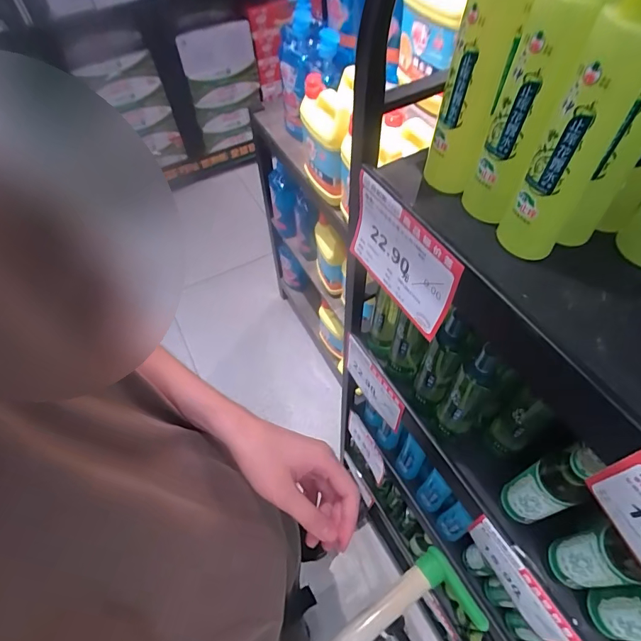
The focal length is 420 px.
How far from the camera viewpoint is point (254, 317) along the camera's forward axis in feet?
6.079

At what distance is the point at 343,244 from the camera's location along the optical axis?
101.0cm

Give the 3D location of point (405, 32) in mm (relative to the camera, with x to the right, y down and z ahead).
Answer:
(138, -471, 689)

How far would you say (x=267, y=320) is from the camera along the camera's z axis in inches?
71.05

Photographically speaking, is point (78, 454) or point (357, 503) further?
point (357, 503)

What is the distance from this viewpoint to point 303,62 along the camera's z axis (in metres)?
0.889

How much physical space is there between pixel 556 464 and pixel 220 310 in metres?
1.735

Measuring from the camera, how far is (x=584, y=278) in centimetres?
34.4

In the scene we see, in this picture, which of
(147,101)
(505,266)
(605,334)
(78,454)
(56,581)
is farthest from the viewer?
(147,101)

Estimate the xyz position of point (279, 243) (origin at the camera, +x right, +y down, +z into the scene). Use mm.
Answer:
(-136, -257, 1410)

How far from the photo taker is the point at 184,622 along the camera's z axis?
0.956ft

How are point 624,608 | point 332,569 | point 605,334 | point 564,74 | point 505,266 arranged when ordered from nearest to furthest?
point 564,74 → point 605,334 → point 505,266 → point 624,608 → point 332,569

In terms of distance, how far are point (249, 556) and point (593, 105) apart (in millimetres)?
420

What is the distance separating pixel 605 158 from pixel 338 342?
3.584 ft

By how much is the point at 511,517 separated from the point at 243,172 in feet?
6.361

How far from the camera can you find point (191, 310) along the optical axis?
2047 mm

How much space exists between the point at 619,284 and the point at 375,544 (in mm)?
1158

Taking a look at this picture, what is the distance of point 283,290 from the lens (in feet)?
5.462

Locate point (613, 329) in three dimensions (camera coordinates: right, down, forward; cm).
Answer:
(21.7, 0.7, 31.3)

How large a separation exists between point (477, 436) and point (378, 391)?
14.7cm

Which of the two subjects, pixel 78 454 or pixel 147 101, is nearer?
pixel 78 454

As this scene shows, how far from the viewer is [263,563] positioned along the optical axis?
0.377 m

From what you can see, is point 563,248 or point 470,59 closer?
point 470,59
